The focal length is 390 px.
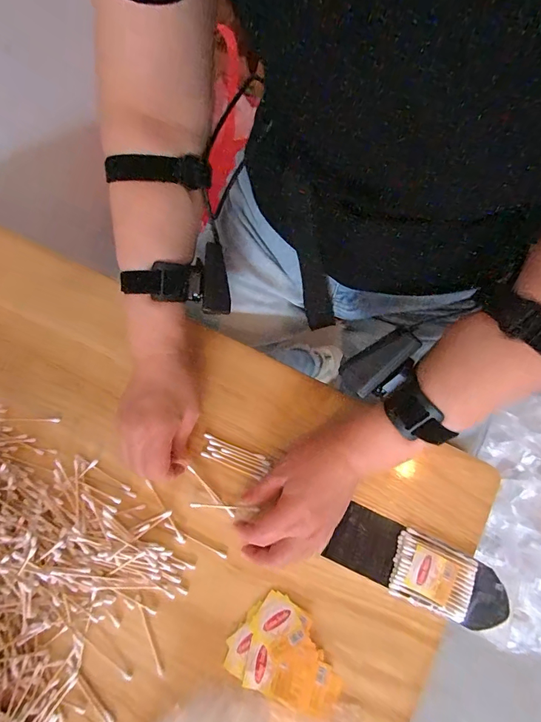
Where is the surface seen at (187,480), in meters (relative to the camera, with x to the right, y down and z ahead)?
(-0.088, 0.126, 0.404)

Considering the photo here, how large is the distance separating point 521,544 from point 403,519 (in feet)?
1.79

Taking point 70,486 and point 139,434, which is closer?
point 139,434

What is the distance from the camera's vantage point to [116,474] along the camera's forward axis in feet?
1.35

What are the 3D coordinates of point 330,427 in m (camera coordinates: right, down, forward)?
(0.057, 0.063, 0.362)

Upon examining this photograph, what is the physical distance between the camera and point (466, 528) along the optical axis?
1.243 ft

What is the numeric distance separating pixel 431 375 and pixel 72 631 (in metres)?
0.40

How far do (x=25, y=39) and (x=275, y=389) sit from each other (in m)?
0.61

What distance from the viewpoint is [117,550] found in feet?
1.24

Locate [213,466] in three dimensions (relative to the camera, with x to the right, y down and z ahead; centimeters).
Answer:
(-6.1, 11.3, 41.3)

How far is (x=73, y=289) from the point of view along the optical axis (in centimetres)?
49.1

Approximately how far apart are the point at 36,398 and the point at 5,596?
7.71 inches

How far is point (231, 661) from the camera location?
356mm

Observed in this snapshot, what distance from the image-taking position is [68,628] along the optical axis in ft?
1.20

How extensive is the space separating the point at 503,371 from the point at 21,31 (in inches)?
29.00

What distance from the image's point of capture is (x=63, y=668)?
360mm

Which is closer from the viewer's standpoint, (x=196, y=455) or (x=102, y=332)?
(x=196, y=455)

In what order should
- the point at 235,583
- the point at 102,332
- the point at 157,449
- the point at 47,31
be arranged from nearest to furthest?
1. the point at 157,449
2. the point at 235,583
3. the point at 102,332
4. the point at 47,31

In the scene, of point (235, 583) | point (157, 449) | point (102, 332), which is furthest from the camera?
point (102, 332)

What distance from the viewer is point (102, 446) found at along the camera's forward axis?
421 mm

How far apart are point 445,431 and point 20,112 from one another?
709 mm

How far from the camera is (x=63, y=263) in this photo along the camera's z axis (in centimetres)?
49.6

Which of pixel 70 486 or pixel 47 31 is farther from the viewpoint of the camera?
pixel 47 31
